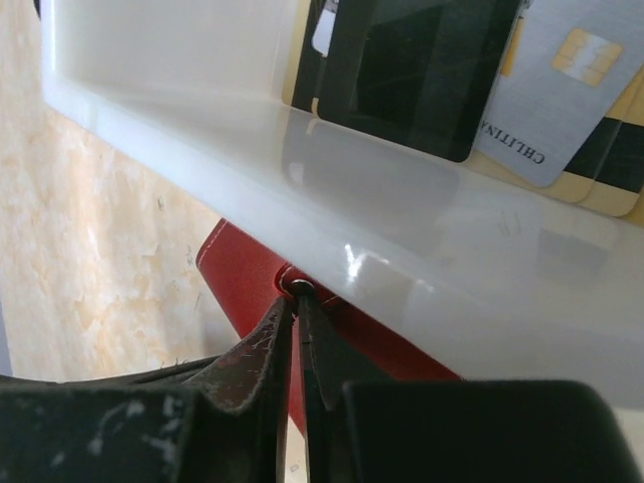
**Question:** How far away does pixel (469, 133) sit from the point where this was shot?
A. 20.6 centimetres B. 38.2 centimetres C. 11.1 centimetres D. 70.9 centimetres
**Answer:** C.

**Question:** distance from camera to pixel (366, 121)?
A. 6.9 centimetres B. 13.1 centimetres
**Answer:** B.

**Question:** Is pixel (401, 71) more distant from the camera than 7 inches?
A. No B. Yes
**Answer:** A.

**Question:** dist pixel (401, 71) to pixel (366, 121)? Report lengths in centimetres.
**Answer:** 1.7 centimetres

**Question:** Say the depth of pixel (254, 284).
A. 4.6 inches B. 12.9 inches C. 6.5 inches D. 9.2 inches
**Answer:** C.

